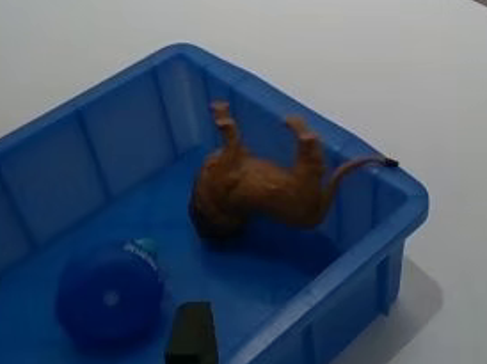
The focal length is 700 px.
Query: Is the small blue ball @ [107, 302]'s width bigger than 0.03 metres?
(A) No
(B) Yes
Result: B
